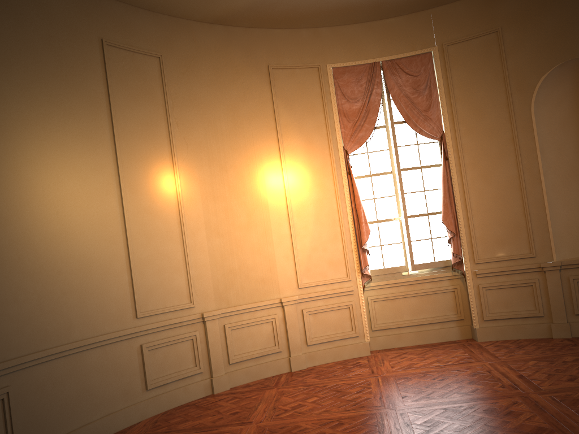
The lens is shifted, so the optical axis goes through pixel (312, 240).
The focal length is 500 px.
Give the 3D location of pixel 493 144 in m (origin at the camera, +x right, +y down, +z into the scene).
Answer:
(2.23, -1.17, 6.16)

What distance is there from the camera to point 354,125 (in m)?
6.44

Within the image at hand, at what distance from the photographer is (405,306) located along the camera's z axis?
6607mm

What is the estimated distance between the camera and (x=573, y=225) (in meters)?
6.06

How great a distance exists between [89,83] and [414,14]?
4069 millimetres

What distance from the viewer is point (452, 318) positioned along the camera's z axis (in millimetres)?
6529

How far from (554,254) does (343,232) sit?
8.22 ft

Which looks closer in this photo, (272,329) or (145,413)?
(145,413)

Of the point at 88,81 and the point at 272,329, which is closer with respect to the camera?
the point at 88,81

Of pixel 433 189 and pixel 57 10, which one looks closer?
pixel 57 10

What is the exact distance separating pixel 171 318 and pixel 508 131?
14.7ft

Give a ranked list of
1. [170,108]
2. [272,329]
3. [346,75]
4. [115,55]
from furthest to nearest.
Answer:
[346,75] → [272,329] → [170,108] → [115,55]

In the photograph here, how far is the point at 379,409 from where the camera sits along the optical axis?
4151 mm

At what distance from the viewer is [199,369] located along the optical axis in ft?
17.7

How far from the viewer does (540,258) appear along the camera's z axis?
5.96m

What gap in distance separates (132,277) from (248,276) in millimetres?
1417

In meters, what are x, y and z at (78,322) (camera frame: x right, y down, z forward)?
(-2.04, 0.72, 4.38)

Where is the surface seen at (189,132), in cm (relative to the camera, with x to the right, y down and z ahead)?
(-139, -122, 568)

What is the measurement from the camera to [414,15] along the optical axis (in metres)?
6.45

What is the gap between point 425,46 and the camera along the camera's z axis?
6.42 m

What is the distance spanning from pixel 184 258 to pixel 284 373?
1.82m

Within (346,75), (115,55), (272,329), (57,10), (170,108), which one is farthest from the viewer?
(346,75)

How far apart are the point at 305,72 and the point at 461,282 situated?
340 centimetres
